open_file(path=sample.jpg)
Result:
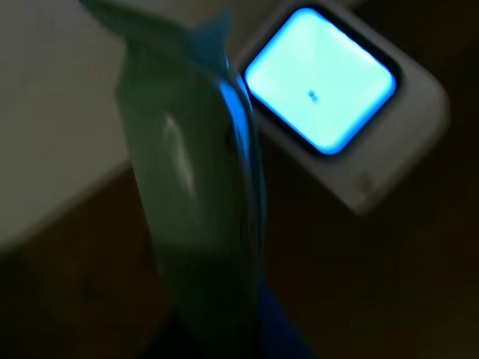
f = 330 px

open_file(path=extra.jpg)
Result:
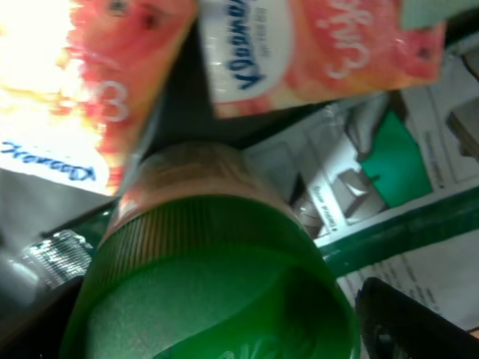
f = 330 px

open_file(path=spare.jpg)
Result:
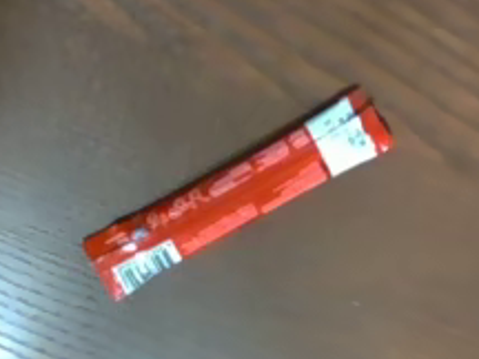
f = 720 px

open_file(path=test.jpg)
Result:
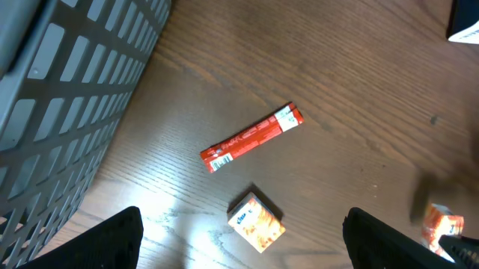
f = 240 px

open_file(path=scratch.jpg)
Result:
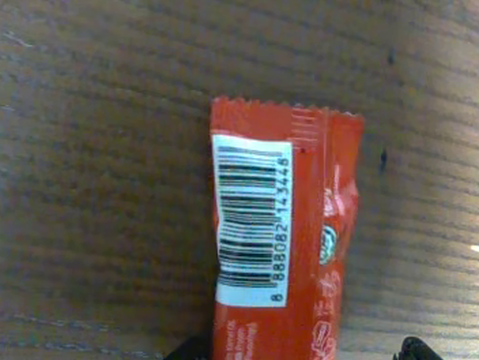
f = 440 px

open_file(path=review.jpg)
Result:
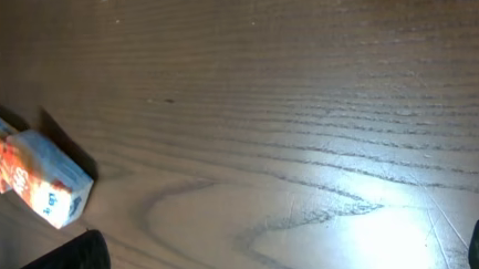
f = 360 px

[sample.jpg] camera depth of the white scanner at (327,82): 214 mm.
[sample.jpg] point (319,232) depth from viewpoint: 266 mm.
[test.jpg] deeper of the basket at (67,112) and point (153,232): Point (153,232).
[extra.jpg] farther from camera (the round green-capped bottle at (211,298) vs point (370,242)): Point (370,242).
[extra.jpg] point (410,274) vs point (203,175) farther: Point (410,274).
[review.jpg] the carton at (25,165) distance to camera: 305 mm.
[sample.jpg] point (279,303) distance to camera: 267 mm.
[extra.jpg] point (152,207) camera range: 79 mm.
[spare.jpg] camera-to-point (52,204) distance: 348 mm.
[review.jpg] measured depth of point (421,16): 155 mm.
